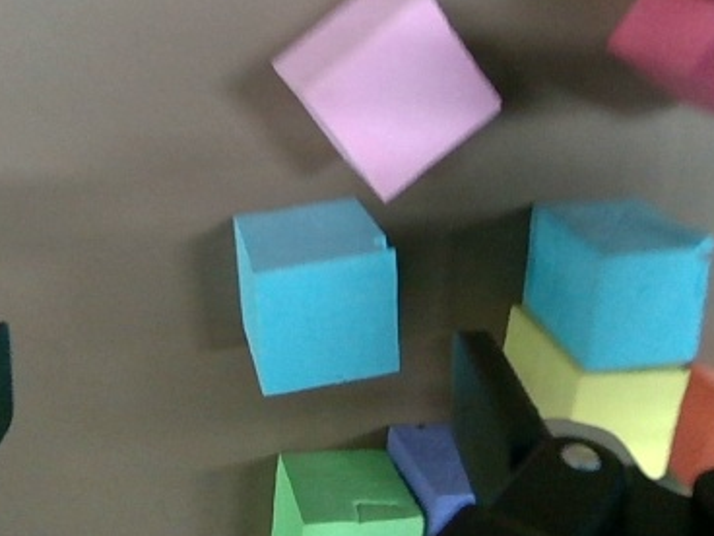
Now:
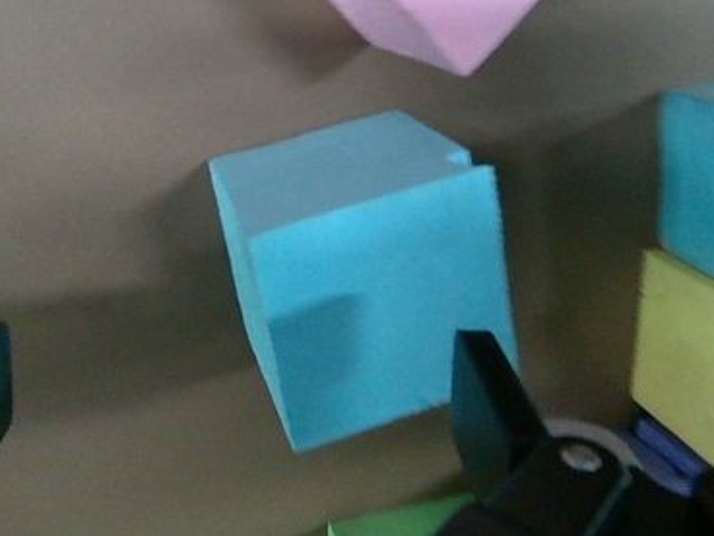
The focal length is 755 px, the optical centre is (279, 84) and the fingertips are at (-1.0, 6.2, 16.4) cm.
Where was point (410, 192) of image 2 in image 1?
[348, 259]
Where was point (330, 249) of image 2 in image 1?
[298, 285]
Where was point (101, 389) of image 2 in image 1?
[148, 347]
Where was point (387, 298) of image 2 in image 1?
[328, 317]
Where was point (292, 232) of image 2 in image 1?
[275, 273]
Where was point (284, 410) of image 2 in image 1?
[261, 370]
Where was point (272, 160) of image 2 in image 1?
[272, 223]
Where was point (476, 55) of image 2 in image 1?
[391, 191]
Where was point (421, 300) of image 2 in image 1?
[349, 321]
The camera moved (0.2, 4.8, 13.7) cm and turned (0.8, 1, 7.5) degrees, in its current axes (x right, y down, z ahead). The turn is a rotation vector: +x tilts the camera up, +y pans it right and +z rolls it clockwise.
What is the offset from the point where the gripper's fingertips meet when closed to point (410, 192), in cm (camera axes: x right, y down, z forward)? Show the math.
Match in image 1: (348, 259)
Lens distortion: small
Without the rotation = (348, 259) rotated by (-0.8, -1, -7.5) degrees = (358, 260)
Disparity in y = 260 − 192 = 68 px
Pixels from centre = 260 − 84 = 176 px
Depth = (focal length × move down − pixels from centre × move ahead) ÷ disparity = (755 × 4.8 − 176 × 13.7) ÷ 68 = (3624 − 2411.2) ÷ 68 = 1212.8 ÷ 68 = 17.8 cm
Right of the camera = (x − centre x) × depth ÷ focal length = (410 − 279) × 17.8 ÷ 755 = 3.1 cm
Down from the camera = (y − centre y) × depth ÷ focal length = (192 − 84) × 17.8 ÷ 755 = 2.5 cm
Offset = (right, down, depth) − fingertips = (3.1, 2.5, 17.8) − (-1.0, 6.2, 16.4) = (4.1, -3.7, 1.4) cm
Would the fingertips close on that exact spot? no
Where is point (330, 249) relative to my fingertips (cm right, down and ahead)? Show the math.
Match in image 1: (298, 285)
Lens distortion: small
Without the rotation = (298, 285) rotated by (-0.8, -1, -7.5) degrees = (312, 293)
Disparity in y = 293 − 249 = 44 px
Pixels from centre = 293 − 84 = 209 px
Depth = (focal length × move down − pixels from centre × move ahead) ÷ disparity = (755 × 4.8 − 209 × 13.7) ÷ 44 = (3624 − 2863.3) ÷ 44 = 760.7 ÷ 44 = 17.3 cm
Right of the camera = (x − centre x) × depth ÷ focal length = (330 − 279) × 17.3 ÷ 755 = 1.2 cm
Down from the camera = (y − centre y) × depth ÷ focal length = (249 − 84) × 17.3 ÷ 755 = 3.8 cm
Offset = (right, down, depth) − fingertips = (1.2, 3.8, 17.3) − (-1.0, 6.2, 16.4) = (2.2, -2.4, 0.9) cm
Would the fingertips close on that exact spot? no
